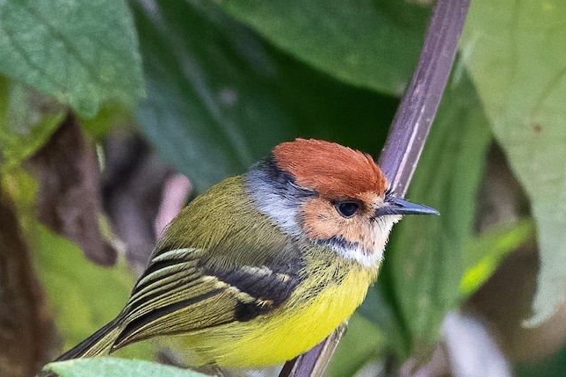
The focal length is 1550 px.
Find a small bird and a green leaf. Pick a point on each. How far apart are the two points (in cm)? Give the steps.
Small bird: at (262, 262), depth: about 33.1 cm
Green leaf: at (442, 235), depth: about 32.4 cm
Gap across the image: about 3.8 cm
Depth gap = 33.1 - 32.4 = 0.7 cm
Total distance = sqrt(gap across the image^2 + depth gap^2) = sqrt(3.8^2 + 0.7^2) = 3.9 cm
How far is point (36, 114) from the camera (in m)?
0.294
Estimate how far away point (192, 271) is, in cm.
32.8
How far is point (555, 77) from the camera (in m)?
0.298
